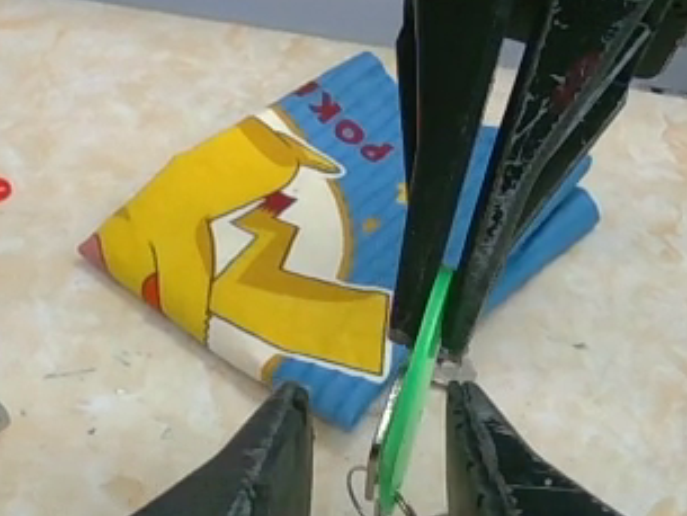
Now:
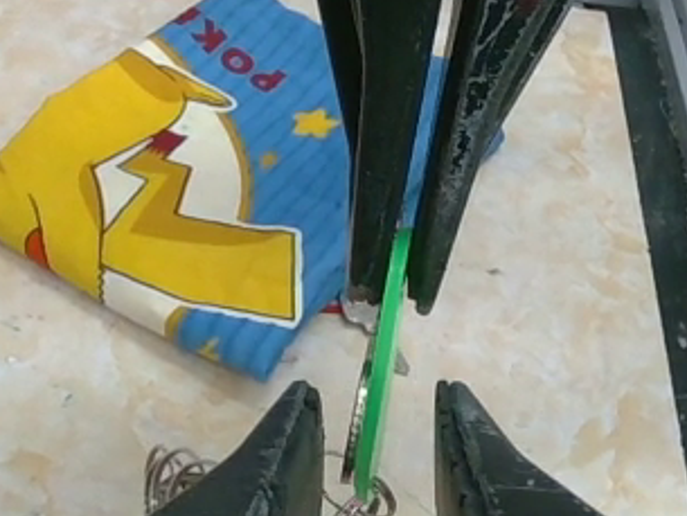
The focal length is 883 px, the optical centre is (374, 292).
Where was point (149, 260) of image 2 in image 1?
[252, 309]
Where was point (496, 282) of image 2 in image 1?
[581, 356]
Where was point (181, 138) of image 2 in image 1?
[291, 200]
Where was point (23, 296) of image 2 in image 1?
[136, 334]
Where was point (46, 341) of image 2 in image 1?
[152, 377]
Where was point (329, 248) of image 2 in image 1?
hidden
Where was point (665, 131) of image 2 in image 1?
out of view
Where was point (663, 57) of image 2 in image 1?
out of view
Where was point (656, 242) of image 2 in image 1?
out of view
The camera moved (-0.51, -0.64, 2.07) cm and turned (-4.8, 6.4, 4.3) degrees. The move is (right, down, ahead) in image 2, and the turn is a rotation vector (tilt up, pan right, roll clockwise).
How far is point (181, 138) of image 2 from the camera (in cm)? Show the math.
Same point in image 1: (291, 200)
Lens distortion: small
Without the rotation = (291, 200) rotated by (4.8, -6.4, -4.3) degrees = (179, 133)
Disparity in y = 133 - 138 = -5 px, too small to triangulate
Depth ≈ 46.6 cm
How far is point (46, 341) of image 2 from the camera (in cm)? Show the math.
Same point in image 1: (152, 377)
Lens distortion: small
Without the rotation = (152, 377) rotated by (4.8, -6.4, -4.3) degrees = (50, 325)
Disparity in y = 325 - 341 = -16 px
Pixels from centre = 325 - 292 = 33 px
Depth = (focal length × move down - pixels from centre × move ahead) / disparity = (883 × (-0.64) - 33 × 2.07) / (-16) = (-565.12 - 68.31) / (-16) = -633.43 / (-16) = 39.6 cm
